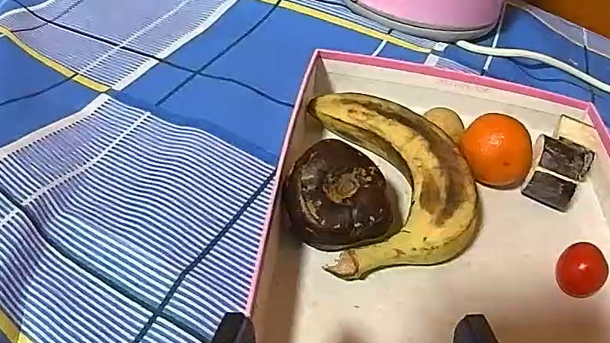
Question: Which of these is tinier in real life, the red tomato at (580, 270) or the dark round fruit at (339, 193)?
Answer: the red tomato

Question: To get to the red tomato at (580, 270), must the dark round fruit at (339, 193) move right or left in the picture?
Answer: right

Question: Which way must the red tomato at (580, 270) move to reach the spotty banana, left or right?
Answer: left

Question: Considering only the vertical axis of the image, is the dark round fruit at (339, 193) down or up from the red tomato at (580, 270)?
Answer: up

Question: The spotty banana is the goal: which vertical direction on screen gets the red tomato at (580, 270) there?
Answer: up

